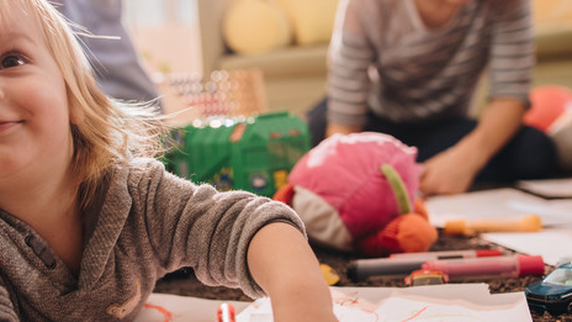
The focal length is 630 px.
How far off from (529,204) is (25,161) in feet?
3.11

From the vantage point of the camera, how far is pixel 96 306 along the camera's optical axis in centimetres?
55

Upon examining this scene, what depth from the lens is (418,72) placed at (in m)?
1.43

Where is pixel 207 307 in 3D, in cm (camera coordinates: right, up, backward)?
(-9, -16, -70)

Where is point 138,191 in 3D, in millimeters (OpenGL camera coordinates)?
(-136, -29, -569)

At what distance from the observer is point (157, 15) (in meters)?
3.99

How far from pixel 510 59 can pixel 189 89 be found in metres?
1.33

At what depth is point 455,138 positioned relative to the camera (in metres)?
1.49

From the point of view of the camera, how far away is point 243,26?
2.21 metres

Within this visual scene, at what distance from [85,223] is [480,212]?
2.51ft

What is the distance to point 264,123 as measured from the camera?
3.34 ft

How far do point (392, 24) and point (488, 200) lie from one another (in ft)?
1.38

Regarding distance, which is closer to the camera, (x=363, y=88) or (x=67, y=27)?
(x=67, y=27)

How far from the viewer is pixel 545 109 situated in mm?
1866

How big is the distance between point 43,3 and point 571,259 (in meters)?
0.62

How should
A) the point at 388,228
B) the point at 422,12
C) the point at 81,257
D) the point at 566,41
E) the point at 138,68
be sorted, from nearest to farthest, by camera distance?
the point at 81,257 < the point at 388,228 < the point at 138,68 < the point at 422,12 < the point at 566,41

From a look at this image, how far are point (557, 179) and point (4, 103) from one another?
1.34 m

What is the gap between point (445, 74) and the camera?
1446 millimetres

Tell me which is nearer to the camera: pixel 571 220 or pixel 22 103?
pixel 22 103

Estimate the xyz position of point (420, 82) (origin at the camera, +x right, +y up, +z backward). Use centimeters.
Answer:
(30, 18, -146)

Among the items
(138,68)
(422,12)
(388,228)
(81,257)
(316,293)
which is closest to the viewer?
(316,293)

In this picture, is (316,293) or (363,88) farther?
(363,88)

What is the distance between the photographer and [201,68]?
2245 mm
